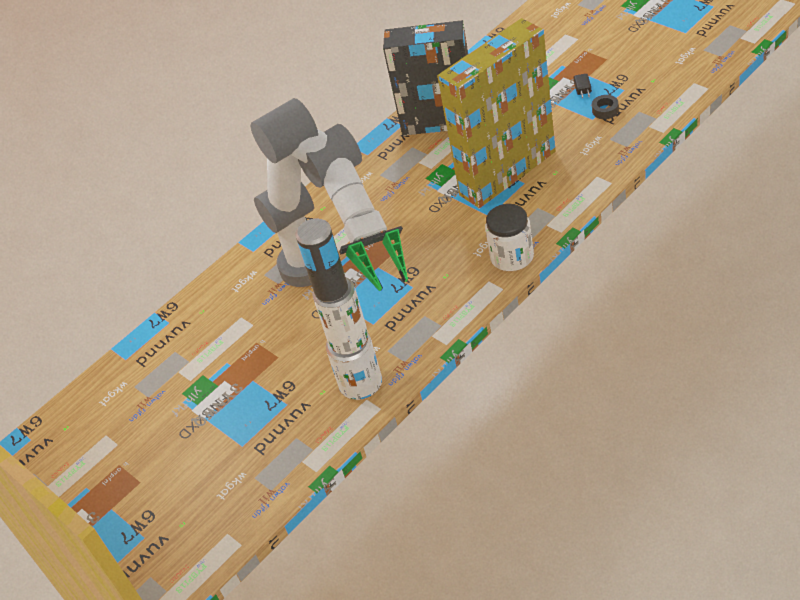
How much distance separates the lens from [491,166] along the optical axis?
2.230 m

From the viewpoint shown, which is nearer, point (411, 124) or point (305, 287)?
point (305, 287)

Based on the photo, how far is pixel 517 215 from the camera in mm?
2101

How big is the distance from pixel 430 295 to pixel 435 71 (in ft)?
1.516

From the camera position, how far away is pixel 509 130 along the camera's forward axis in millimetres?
2212

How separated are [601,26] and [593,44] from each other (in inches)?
2.44

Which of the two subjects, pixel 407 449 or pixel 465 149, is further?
pixel 407 449

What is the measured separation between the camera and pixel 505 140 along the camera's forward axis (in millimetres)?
2219

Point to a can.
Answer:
(356, 371)

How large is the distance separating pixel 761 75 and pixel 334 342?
6.265 feet

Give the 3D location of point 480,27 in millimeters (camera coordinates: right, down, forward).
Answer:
(244, -825, 3697)

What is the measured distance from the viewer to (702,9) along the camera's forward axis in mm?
2555

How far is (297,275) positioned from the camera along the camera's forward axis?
2.190 metres

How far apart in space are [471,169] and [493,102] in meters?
0.131

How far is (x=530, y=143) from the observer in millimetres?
2273

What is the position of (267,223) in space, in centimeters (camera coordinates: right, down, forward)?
(-23.1, -13.3, 212.9)

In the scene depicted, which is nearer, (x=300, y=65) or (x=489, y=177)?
(x=489, y=177)

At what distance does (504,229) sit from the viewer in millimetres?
2084
